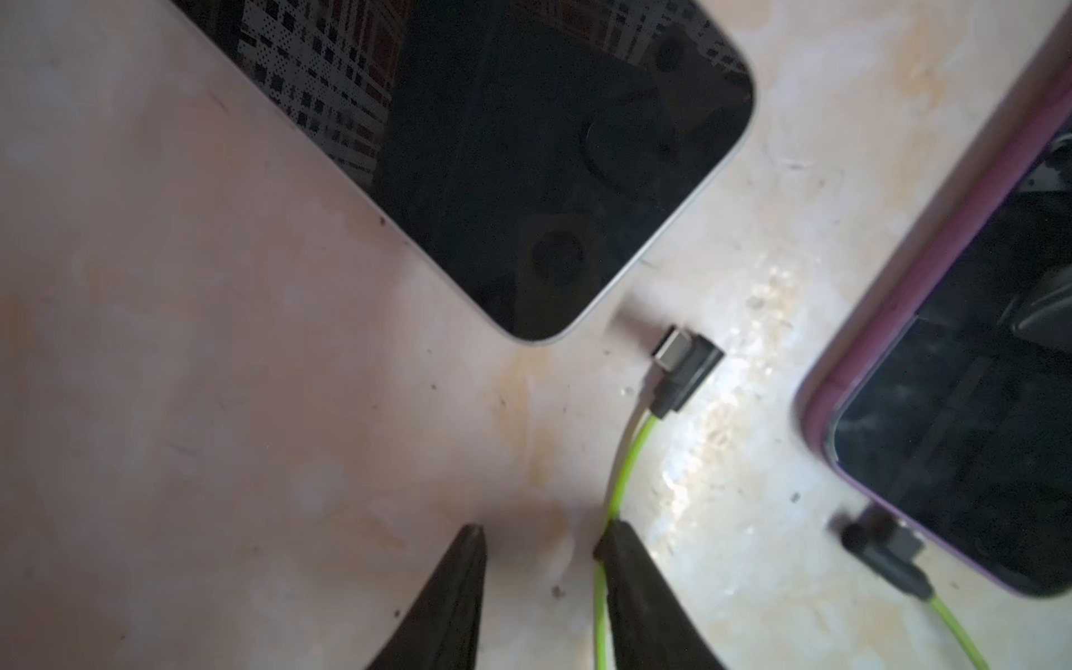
Prompt: The black plug @ (x=687, y=354) width?
Response: The breadth of the black plug @ (x=687, y=354) is about 0.6 inches.

